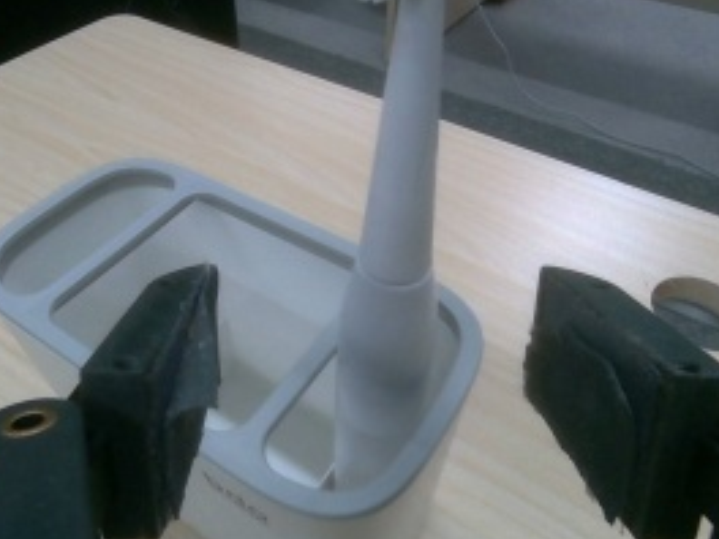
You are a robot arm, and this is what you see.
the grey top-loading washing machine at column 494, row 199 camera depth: Not in frame
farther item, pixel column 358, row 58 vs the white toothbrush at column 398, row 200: Pixel column 358, row 58
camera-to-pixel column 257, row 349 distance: 25.5 cm
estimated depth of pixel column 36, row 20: 102.8 cm
